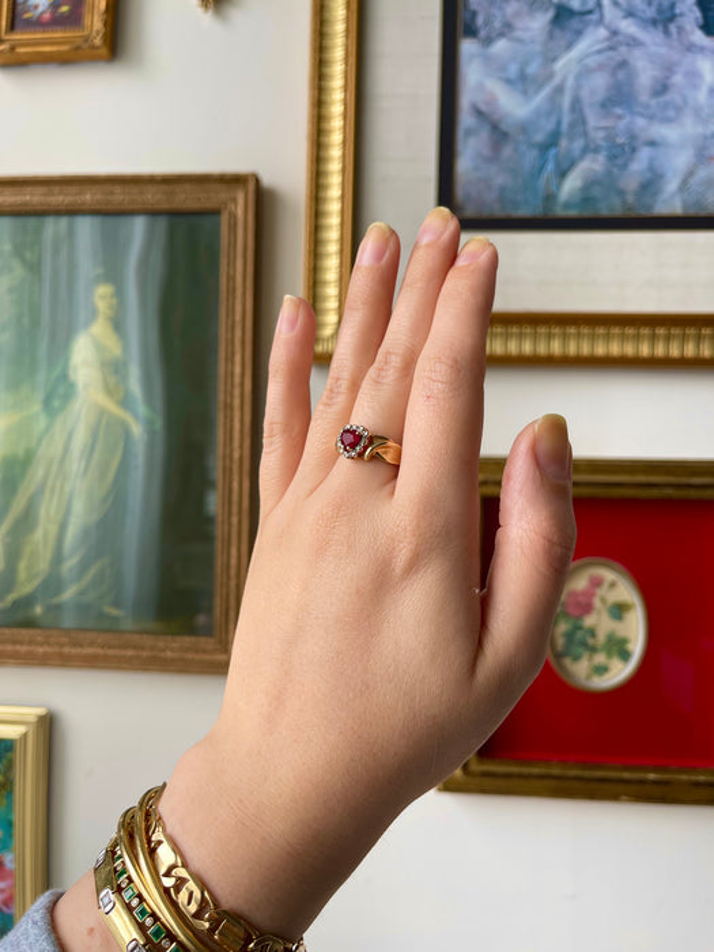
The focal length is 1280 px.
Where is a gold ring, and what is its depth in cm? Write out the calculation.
Pixel: (366, 445)
Endpoints: (337, 437), (400, 454)
Size in pixels = √((400 - 337)² + (454 - 437)²) = 65 px
Real size ≈ 1.9 cm
Distance from the camera = focal length × real size / size in pixels = 1280 × 1.9 / 65 = 37.4 cm
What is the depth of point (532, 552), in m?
0.361
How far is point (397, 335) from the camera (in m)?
0.392
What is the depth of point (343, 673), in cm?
35.1
